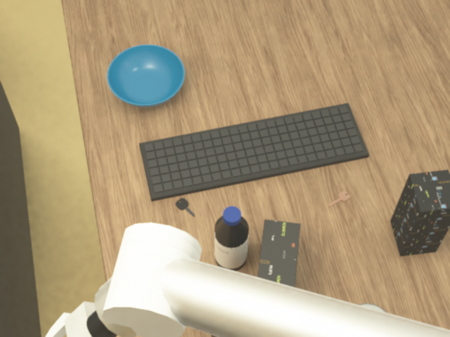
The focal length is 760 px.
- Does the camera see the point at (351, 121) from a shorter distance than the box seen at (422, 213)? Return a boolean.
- false
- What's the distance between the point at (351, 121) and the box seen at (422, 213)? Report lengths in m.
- 0.33 m
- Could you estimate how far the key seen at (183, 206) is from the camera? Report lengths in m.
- 1.44 m
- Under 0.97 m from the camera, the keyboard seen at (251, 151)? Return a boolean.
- false
